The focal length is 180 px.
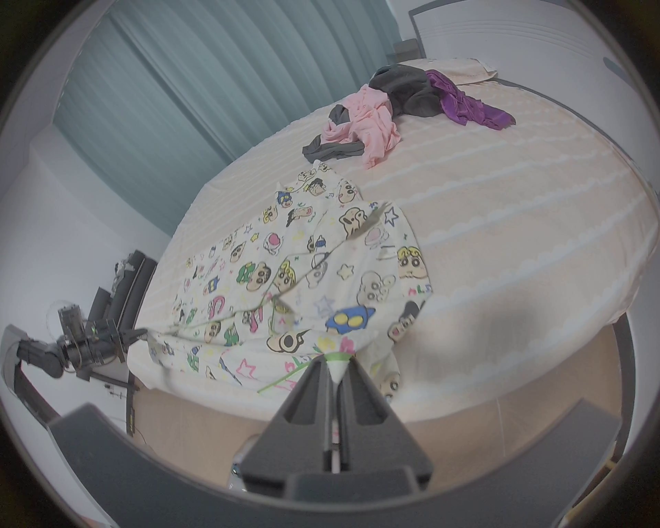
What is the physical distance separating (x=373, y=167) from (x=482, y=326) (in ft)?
1.067

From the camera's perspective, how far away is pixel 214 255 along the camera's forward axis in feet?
1.403

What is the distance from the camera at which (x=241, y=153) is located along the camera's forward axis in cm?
132.5

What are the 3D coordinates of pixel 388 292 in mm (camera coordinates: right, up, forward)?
(64, -30, 187)

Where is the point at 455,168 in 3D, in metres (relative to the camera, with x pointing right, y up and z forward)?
(0.209, 0.160, 0.236)

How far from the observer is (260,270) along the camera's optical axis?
298mm

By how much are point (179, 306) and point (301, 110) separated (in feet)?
5.014

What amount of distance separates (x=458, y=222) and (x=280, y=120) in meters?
1.576

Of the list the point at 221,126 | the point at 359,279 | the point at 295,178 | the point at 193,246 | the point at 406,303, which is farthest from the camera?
the point at 221,126

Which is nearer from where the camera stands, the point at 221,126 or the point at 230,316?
the point at 230,316

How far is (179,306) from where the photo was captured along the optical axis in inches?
15.41

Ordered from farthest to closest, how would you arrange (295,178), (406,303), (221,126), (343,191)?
(221,126) > (295,178) > (343,191) > (406,303)

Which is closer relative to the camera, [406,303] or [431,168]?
[406,303]

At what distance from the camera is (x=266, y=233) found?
359mm

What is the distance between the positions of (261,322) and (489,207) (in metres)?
0.346

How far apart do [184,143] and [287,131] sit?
1130 millimetres

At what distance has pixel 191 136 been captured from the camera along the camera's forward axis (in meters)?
1.094

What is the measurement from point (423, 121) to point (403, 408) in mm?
582

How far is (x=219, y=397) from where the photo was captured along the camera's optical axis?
21.4cm

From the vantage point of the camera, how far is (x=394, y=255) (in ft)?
0.671

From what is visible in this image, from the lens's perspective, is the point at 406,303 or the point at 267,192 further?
the point at 267,192

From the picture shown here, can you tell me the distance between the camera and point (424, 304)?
16.7 cm

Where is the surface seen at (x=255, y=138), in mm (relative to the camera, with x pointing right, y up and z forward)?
(-628, 1068, 1250)
